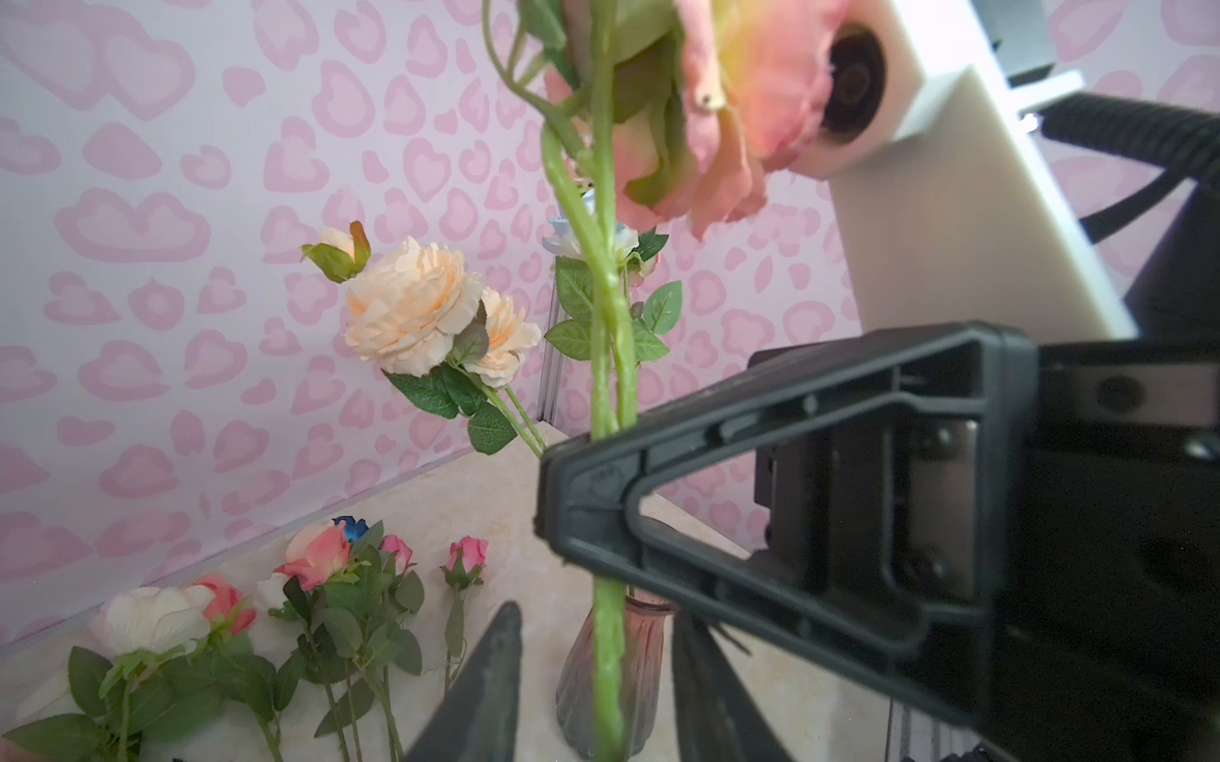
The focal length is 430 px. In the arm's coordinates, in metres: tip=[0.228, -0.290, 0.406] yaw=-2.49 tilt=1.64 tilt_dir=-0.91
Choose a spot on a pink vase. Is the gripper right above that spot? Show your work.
Pink vase: at (641, 660)
Going straight down, the gripper lands at: (590, 627)
Gap right in the image: about 0.093 m
Gap up in the image: about 0.193 m (measured parallel to the ground, though from here the point appears below the landing spot)
Image right, in the arm's axes = (cos(yaw), sin(yaw)) = (cos(-2.49), sin(-2.49)) = (-0.795, -0.606)
Image up, in the arm's axes = (-sin(yaw), cos(yaw)) = (0.606, -0.795)
Move = gap right * image right + gap up * image up = 0.093 * (-0.795, -0.606) + 0.193 * (0.606, -0.795) = (0.043, -0.210) m
New position = tip + move = (0.228, -0.290) + (0.043, -0.210) = (0.271, -0.500) m
Distance to move = sqrt(0.043^2 + (-0.210)^2) = 0.214 m
Lined up (within 0.02 m)? 0.214 >= 0.02, so no
